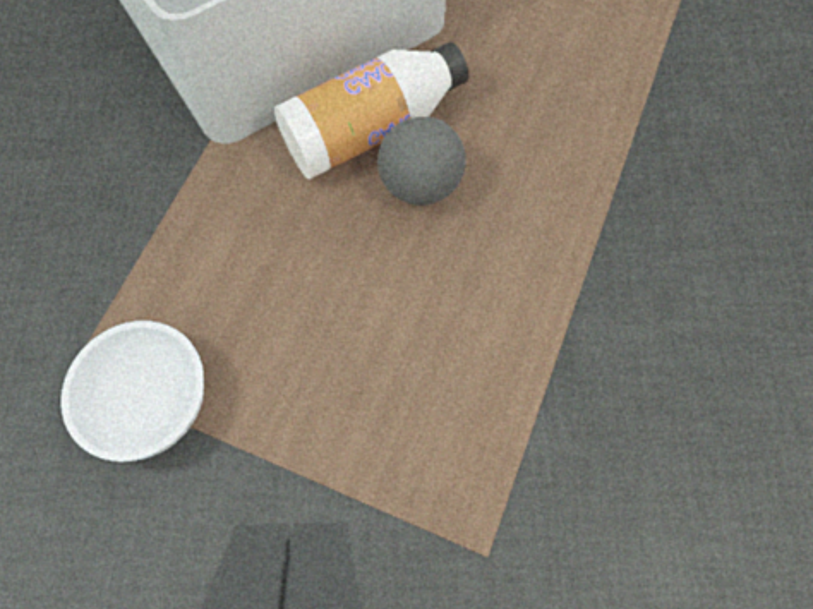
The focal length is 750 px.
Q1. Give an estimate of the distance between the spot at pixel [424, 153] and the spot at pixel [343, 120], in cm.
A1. About 6.2 cm

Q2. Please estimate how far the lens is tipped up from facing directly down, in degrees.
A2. About 24 degrees

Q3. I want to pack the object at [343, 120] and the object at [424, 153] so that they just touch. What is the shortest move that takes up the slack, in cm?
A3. About 0.5 cm

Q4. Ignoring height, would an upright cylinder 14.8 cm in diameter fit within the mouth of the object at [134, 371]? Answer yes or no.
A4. No

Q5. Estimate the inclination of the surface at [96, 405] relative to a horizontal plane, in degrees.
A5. About 41 degrees

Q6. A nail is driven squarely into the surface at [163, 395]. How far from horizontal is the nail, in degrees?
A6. About 90 degrees

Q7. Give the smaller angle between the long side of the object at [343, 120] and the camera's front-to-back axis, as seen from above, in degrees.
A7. About 64 degrees

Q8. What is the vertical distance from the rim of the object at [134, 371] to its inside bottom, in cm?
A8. About 2.4 cm

